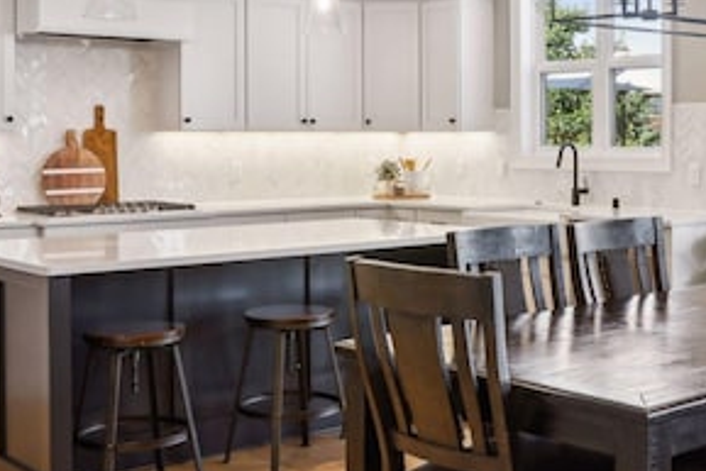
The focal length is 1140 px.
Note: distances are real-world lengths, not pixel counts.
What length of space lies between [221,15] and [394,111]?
126 centimetres

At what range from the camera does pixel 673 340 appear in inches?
111

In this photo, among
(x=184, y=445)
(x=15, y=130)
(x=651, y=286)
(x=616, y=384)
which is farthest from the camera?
(x=15, y=130)

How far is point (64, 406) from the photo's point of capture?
3770mm

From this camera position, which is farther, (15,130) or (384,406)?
(15,130)

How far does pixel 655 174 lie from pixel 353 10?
2.24 metres

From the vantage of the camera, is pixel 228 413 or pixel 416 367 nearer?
pixel 416 367

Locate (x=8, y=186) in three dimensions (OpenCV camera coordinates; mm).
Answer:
(-1814, -270, 6259)

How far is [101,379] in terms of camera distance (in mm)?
4307

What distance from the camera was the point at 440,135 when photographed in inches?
294

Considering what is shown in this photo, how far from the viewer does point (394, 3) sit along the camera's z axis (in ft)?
23.4

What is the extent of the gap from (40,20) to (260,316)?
2434 millimetres

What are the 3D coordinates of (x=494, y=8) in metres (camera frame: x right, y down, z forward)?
(0.89, -1.43, 7.01)

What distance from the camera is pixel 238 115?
6730 mm

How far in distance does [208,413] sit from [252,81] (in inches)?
108

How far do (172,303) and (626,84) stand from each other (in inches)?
127

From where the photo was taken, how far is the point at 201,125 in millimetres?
6583

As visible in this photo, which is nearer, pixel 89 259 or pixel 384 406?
pixel 384 406

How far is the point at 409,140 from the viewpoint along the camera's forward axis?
25.0 feet

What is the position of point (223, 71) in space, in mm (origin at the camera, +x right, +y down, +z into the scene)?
(-745, -953, 6651)

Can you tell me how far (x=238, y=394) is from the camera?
430 cm

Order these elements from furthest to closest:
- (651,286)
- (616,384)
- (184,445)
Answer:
(184,445) → (651,286) → (616,384)

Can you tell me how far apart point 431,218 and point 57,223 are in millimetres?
2206
